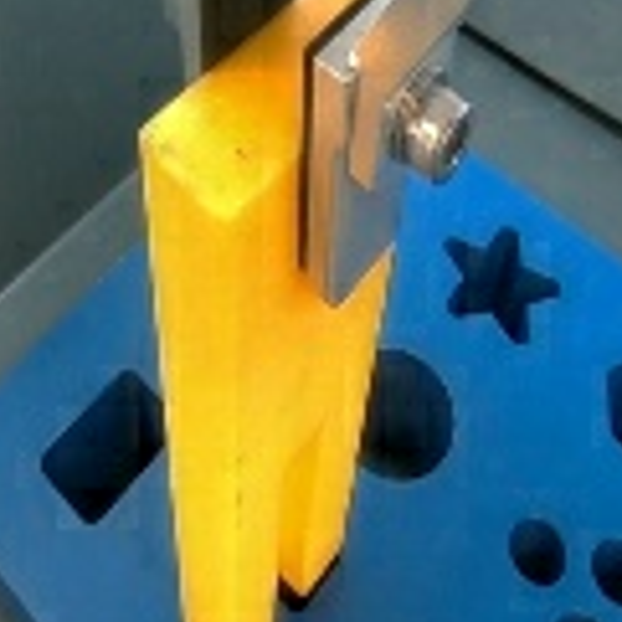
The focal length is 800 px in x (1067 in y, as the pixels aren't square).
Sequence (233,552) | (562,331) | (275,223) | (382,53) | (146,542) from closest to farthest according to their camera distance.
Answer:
1. (382,53)
2. (275,223)
3. (233,552)
4. (146,542)
5. (562,331)

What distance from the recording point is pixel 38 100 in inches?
13.89

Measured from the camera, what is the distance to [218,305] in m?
0.137

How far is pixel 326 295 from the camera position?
0.142 meters

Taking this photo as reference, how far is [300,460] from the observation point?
7.96 inches

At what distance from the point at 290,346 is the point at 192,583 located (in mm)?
72

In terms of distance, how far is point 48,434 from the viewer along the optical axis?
0.268m

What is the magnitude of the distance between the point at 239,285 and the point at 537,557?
0.180 metres

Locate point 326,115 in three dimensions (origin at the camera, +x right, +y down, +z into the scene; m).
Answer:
(0.002, -0.021, 0.119)

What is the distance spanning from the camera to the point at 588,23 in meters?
0.445

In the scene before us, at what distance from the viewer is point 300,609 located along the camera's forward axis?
247mm

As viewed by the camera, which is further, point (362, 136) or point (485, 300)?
point (485, 300)

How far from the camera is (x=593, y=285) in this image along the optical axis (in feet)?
1.054

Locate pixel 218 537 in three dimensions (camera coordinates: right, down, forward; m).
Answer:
(-0.022, 0.039, 0.183)

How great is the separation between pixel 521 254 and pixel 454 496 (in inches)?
3.63

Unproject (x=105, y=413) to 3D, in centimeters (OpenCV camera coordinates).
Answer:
(-7.5, 2.8, 28.5)

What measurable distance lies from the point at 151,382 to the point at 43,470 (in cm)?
4.4

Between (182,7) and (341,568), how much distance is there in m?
0.161

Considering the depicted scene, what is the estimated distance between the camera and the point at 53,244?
14.85 inches

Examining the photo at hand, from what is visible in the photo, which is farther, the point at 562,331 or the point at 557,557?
the point at 562,331

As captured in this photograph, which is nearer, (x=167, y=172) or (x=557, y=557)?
(x=167, y=172)

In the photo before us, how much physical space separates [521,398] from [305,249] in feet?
0.554

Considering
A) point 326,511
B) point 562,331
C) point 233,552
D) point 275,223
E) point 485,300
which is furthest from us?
point 485,300
